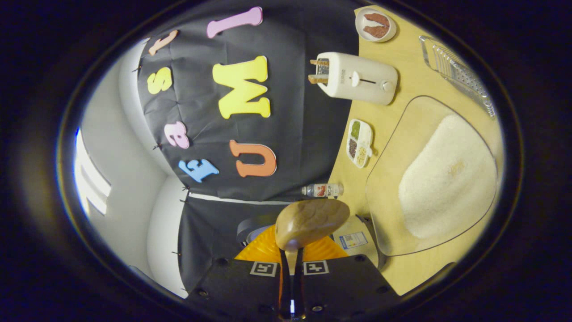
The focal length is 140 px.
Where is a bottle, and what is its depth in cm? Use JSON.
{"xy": [318, 190], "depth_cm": 58.7}
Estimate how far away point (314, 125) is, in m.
0.683
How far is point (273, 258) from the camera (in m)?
0.078
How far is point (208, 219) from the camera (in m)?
1.161
